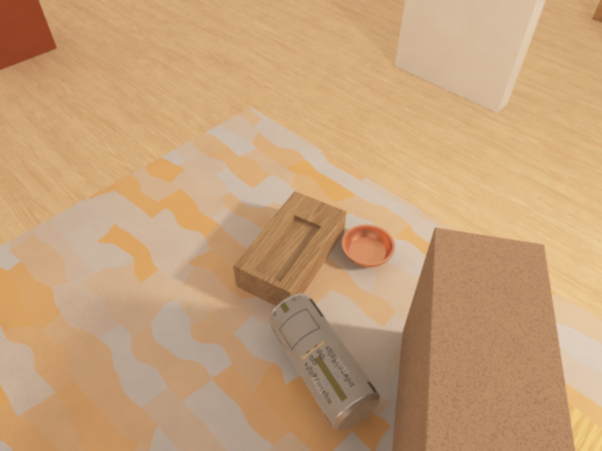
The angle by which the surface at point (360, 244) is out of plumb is 90 deg.
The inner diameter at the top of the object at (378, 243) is 59 mm.
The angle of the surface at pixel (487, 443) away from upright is 90 deg.
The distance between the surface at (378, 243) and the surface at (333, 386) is 225 mm.
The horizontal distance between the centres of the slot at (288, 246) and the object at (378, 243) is 101 mm.
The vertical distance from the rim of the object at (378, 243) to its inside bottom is 13 mm.
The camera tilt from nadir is 42 deg.
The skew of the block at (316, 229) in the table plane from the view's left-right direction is 61 deg.
